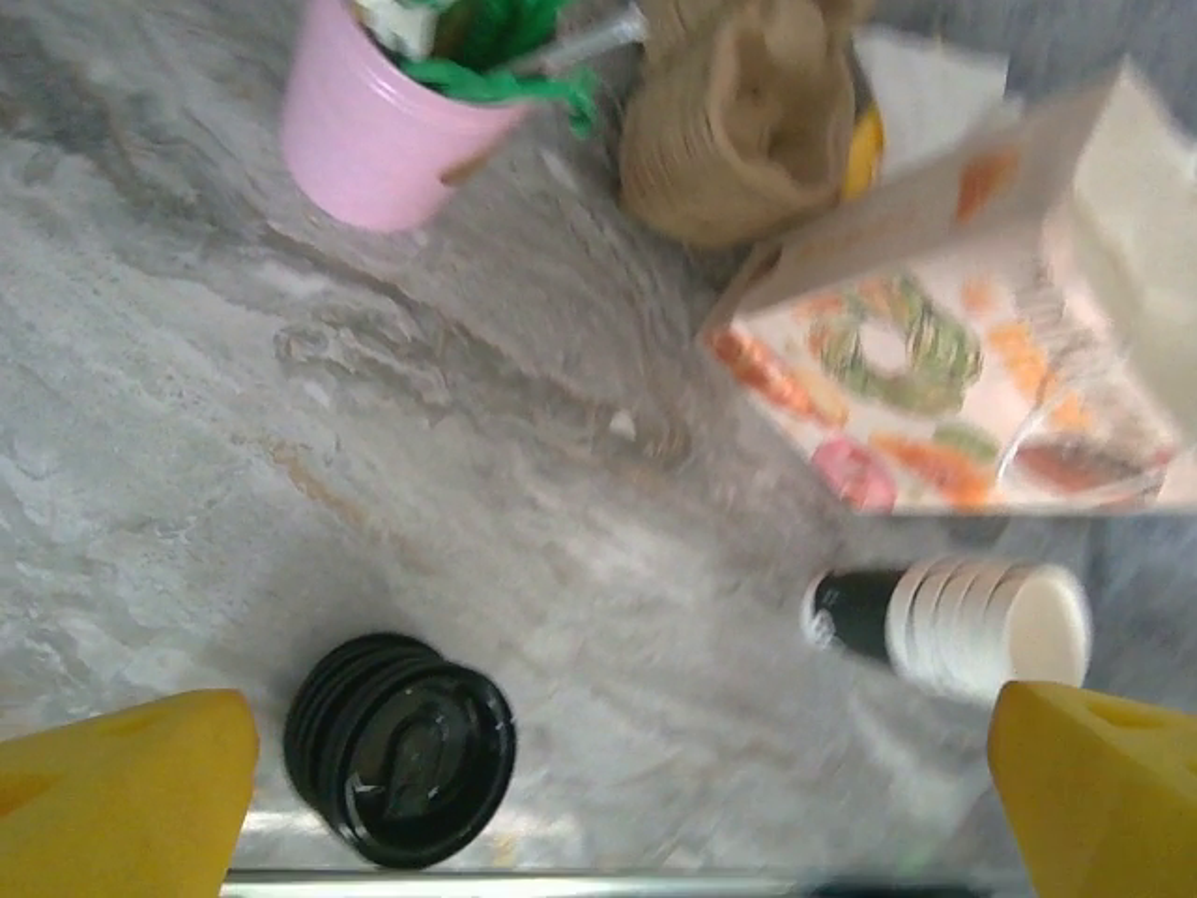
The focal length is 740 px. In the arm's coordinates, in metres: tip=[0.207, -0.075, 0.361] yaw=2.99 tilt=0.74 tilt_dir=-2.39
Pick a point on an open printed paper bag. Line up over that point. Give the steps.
Open printed paper bag: pixel (973, 356)
Where the gripper would land: (300, 576)
Offset right in the image ≈ 0.303 m
Offset up in the image ≈ 0.117 m
Image right, in the arm's axes = (cos(yaw), sin(yaw)) = (cos(2.99), sin(2.99)) = (-0.989, 0.151)
Image up, in the arm's axes = (-sin(yaw), cos(yaw)) = (-0.151, -0.989)
Move = offset right * image right + offset up * image up = 0.303 * (-0.989, 0.151) + 0.117 * (-0.151, -0.989) = (-0.317, -0.070) m
Goal = tip + move = (0.207, -0.075) + (-0.317, -0.070) = (-0.110, -0.145) m
Length of the move = sqrt((-0.317)^2 + (-0.070)^2) = 0.325 m
Lined up before the move (within 0.02 m)? 0.325 >= 0.02, so no
